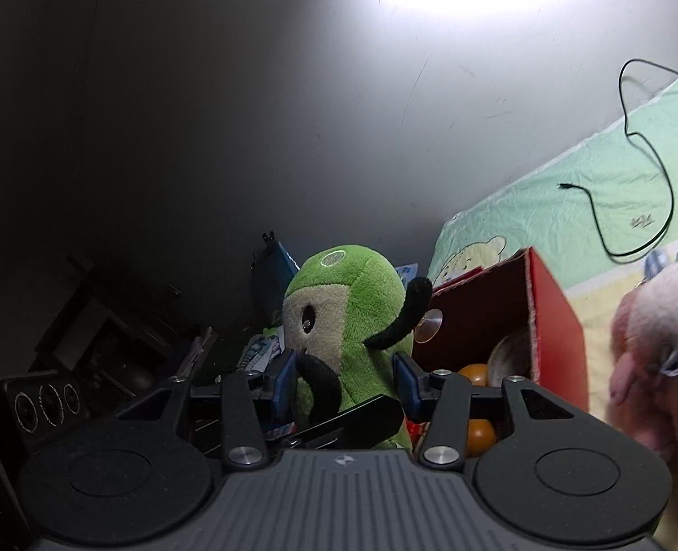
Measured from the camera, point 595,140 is 17 inches away.
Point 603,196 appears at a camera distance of 14 inches.
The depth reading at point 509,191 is 23 inches.
